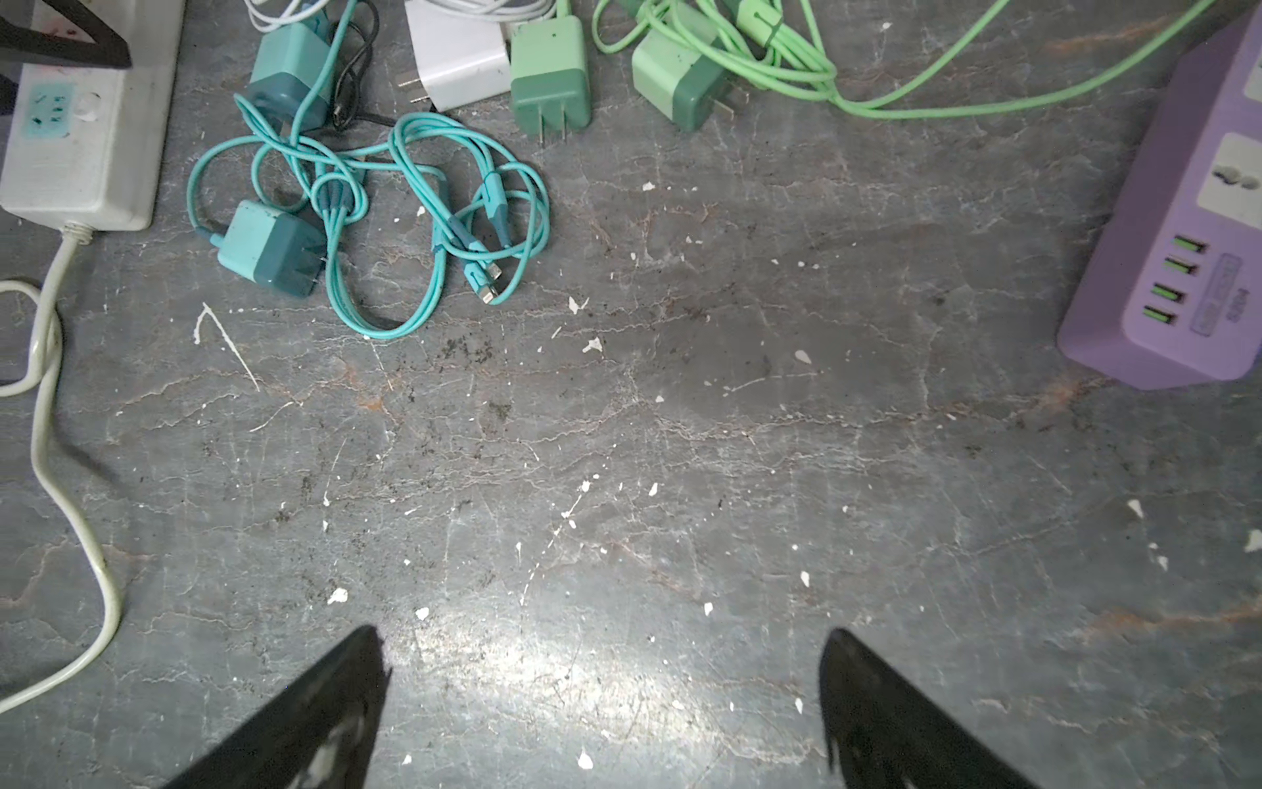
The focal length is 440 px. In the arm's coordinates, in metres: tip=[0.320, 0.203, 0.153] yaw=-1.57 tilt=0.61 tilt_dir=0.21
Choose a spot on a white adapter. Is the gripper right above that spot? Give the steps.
White adapter: pixel (454, 61)
Going straight down, the gripper lands at: (639, 531)
Error right in the picture ~ -0.096 m
Error up in the picture ~ 0.238 m
Picture right, in the arm's axes = (cos(yaw), sin(yaw)) = (cos(-1.57), sin(-1.57)) = (0.001, -1.000)
Picture up, in the arm's axes = (-sin(yaw), cos(yaw)) = (1.000, 0.001)
Move = error right * picture right + error up * picture up = -0.096 * (0.001, -1.000) + 0.238 * (1.000, 0.001) = (0.238, 0.096) m
Target = tip + move = (0.320, 0.203) + (0.238, 0.096) = (0.558, 0.299) m
Distance to move = sqrt(0.238**2 + 0.096**2) = 0.257 m
Lined up (within 0.02 m)? 0.257 >= 0.02, so no
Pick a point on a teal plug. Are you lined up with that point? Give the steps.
Teal plug: pixel (273, 248)
Going straight down, the gripper lands at: (639, 531)
Error right in the picture ~ -0.202 m
Error up in the picture ~ 0.147 m
Picture right, in the arm's axes = (cos(yaw), sin(yaw)) = (cos(-1.57), sin(-1.57)) = (0.001, -1.000)
Picture up, in the arm's axes = (-sin(yaw), cos(yaw)) = (1.000, 0.001)
Move = error right * picture right + error up * picture up = -0.202 * (0.001, -1.000) + 0.147 * (1.000, 0.001) = (0.147, 0.202) m
Target = tip + move = (0.320, 0.203) + (0.147, 0.202) = (0.467, 0.405) m
Distance to move = sqrt(0.147**2 + 0.202**2) = 0.250 m
Lined up (within 0.02 m)? 0.250 >= 0.02, so no
